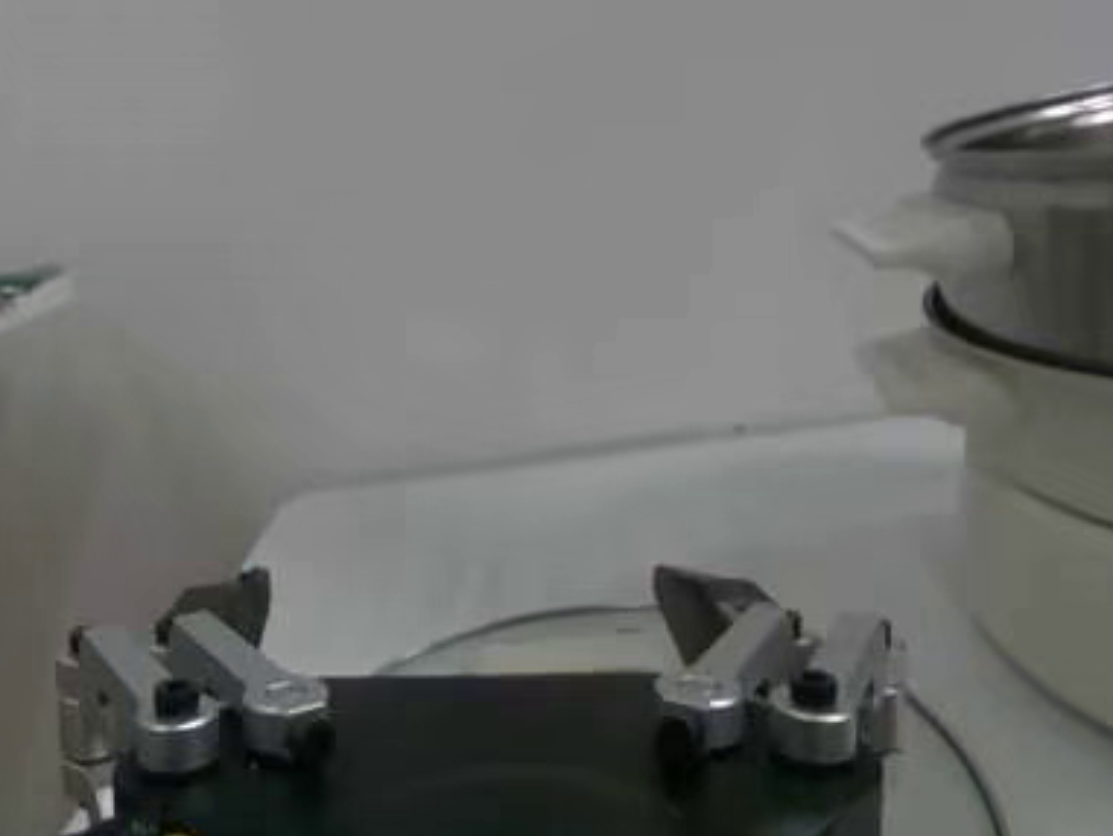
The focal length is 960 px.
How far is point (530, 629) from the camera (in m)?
0.50
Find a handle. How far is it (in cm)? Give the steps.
Position in the image: (936, 238)
Endpoints: (844, 219), (1011, 252)
Apparent size = √((1011 − 844)² + (252 − 219)²) = 170 px
Physical size ≈ 6.6 cm
Distance = focal length × physical size / apparent size = 960 × 6.6 / 170 = 37.3 cm
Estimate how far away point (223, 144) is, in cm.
71.4
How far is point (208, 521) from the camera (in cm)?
79.5
